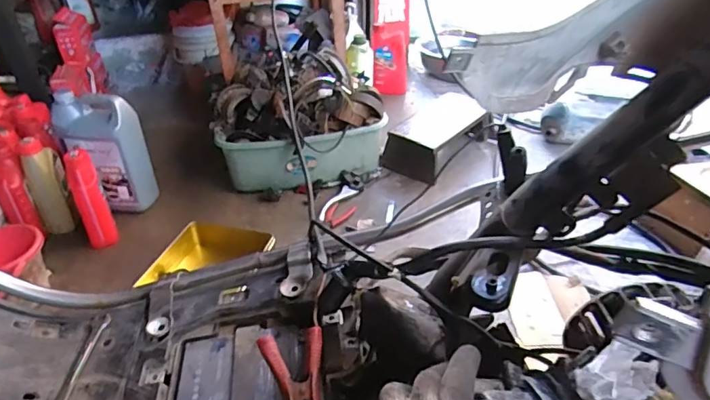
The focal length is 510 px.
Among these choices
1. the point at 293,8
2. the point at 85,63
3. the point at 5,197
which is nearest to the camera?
the point at 5,197

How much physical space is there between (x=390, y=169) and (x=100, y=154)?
2.442ft

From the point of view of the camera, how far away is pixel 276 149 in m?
1.298

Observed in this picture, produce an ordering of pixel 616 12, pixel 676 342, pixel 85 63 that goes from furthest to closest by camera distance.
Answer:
1. pixel 85 63
2. pixel 616 12
3. pixel 676 342

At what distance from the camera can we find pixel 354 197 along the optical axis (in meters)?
1.316

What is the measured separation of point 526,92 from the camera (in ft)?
1.207

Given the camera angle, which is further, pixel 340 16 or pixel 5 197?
pixel 340 16

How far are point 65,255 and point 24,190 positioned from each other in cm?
17.5

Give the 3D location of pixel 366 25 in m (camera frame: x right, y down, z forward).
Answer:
(0.042, -0.679, 1.999)

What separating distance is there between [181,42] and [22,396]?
1638mm

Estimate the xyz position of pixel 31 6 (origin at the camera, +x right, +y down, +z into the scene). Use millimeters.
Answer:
(-1238, -740, 1936)

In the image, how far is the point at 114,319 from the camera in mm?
559

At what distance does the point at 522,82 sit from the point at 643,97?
0.128 meters

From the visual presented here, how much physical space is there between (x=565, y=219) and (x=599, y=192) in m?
0.042

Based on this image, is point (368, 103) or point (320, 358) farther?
point (368, 103)

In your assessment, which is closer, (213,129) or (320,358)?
(320,358)

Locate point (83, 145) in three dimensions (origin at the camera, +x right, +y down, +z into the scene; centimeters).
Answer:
(-65.0, -13.1, 121.3)

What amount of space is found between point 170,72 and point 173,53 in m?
0.094

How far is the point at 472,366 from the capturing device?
0.371m

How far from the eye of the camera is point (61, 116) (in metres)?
1.196

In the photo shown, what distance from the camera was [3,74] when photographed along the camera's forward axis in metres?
1.575

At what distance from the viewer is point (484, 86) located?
0.338 meters

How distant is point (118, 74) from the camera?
7.112ft
